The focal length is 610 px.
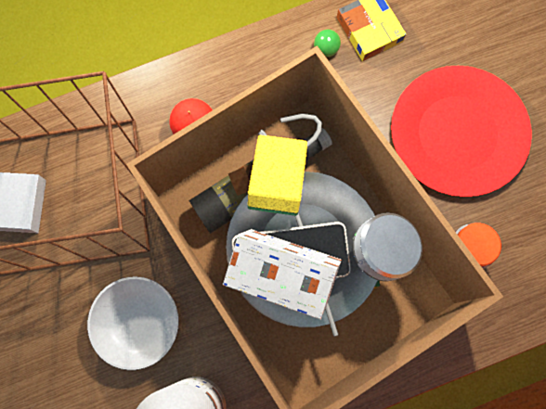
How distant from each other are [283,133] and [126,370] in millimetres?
437

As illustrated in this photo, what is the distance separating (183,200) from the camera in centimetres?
94.5

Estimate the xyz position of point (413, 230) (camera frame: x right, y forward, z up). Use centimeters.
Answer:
(18.1, 78.9, -3.3)

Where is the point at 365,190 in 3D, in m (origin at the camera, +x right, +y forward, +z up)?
(0.143, 0.950, 0.022)

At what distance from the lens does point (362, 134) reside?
0.840 metres

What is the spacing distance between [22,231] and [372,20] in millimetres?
648

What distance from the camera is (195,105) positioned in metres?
0.916

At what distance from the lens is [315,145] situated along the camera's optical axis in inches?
36.23

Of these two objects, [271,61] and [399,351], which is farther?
[271,61]

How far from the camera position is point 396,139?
952 mm

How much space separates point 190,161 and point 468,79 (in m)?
0.460

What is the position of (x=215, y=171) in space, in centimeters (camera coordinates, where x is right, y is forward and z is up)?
(-9.0, 95.6, 5.3)

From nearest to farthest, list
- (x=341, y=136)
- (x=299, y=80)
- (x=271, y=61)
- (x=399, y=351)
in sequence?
1. (x=399, y=351)
2. (x=299, y=80)
3. (x=341, y=136)
4. (x=271, y=61)

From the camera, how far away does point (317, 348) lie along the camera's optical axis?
896 millimetres

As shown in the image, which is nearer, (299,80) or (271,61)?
(299,80)

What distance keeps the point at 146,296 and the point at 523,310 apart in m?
0.561

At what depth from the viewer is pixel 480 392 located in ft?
4.857

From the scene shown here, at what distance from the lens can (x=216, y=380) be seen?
0.888 m

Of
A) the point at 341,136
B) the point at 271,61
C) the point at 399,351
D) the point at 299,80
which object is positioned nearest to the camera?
the point at 399,351

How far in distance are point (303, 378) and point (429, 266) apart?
0.251m

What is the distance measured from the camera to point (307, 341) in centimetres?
89.8

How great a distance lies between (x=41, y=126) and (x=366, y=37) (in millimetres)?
533
